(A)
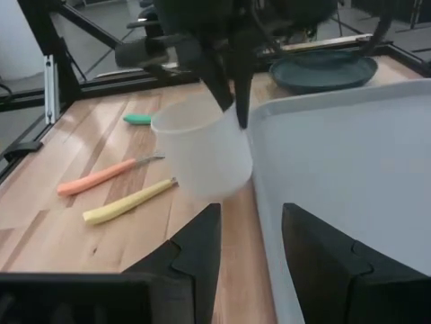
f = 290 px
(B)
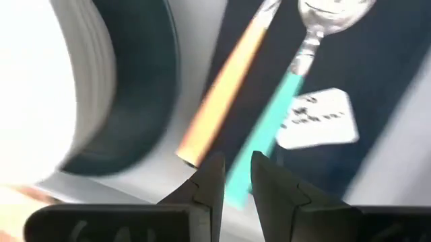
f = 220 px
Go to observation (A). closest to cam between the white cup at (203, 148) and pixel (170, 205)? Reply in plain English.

Looking at the white cup at (203, 148) and pixel (170, 205), what sits nearer the lens is the white cup at (203, 148).

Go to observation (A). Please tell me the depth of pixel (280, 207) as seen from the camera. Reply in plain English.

The distance from the camera to pixel (280, 207) comes out to 31.9 centimetres.

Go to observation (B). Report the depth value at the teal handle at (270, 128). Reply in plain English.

The distance from the camera to the teal handle at (270, 128) is 15.5 centimetres.

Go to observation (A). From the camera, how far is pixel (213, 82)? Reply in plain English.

Seen from the camera, pixel (213, 82) lies at a depth of 25.6 centimetres.

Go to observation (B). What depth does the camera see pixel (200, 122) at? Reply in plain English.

From where the picture was taken, pixel (200, 122) is about 16.5 centimetres away.

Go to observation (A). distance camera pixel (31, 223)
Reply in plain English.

The camera is separated from pixel (31, 223) by 36.3 centimetres.

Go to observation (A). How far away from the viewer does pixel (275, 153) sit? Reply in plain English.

The depth at pixel (275, 153) is 40.1 centimetres.

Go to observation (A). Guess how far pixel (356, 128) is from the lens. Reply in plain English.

Seen from the camera, pixel (356, 128) lies at a depth of 41.8 centimetres.

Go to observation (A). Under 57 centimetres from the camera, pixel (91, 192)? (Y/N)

Y

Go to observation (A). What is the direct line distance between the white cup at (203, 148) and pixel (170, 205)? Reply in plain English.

Going straight from the white cup at (203, 148) to pixel (170, 205) covers 12.6 centimetres.

